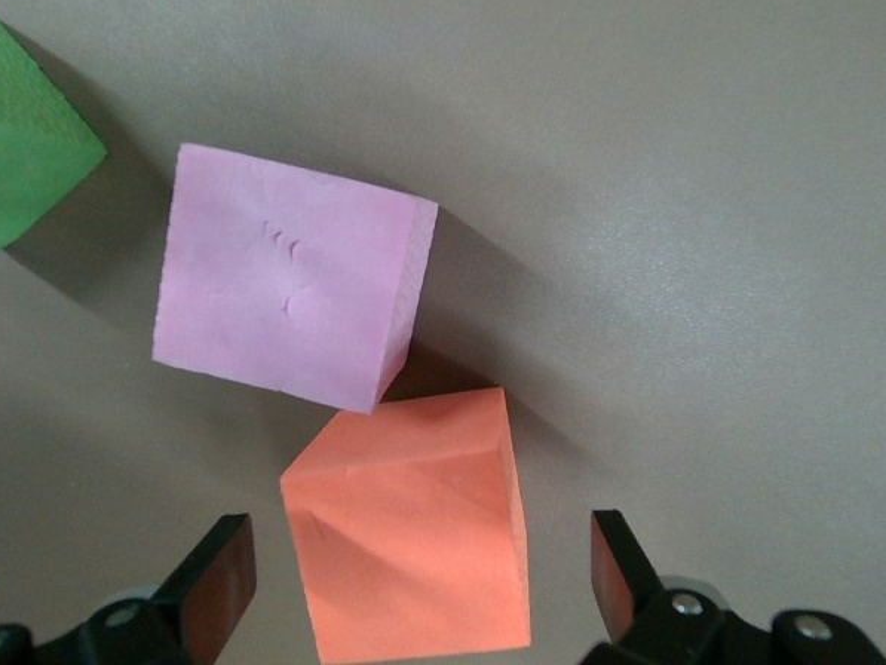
Is advancing the gripper 40 millimeters too little to take its fingertips up to the green block located at (40, 149)?
A: No
B: Yes
Answer: A
Given that the green block located at (40, 149) won't move, must the orange block located at (404, 498) go left or right to reach it?
A: right
B: left
Answer: B
In the photo, is the green block located at (40, 149) further right or further left than the pale purple block located at (296, 267)?
A: right
B: left
Answer: B
